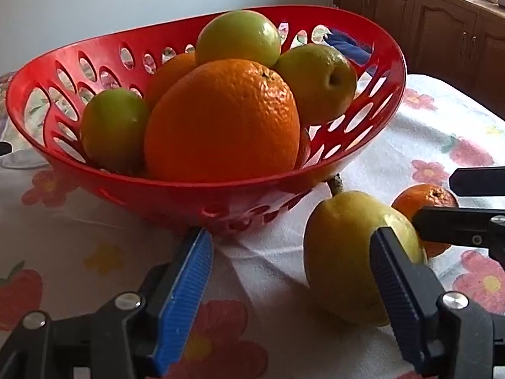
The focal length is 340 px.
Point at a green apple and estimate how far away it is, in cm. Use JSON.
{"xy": [321, 78], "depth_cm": 20.2}
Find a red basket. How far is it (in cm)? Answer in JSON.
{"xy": [75, 70], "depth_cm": 20.9}
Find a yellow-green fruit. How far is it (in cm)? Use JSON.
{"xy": [342, 223], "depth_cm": 14.8}
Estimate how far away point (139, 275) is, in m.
0.173
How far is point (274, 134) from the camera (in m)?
0.147
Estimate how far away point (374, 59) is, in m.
0.226
